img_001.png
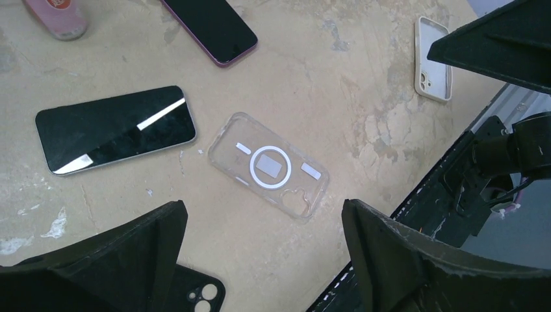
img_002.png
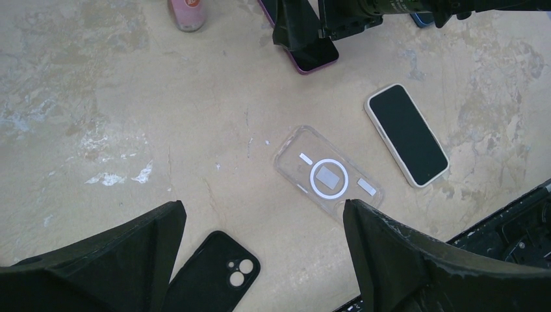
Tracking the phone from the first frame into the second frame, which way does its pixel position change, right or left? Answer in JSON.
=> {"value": "right"}
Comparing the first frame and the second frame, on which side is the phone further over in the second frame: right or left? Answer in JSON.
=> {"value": "right"}
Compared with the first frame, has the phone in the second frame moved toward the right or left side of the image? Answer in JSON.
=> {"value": "right"}
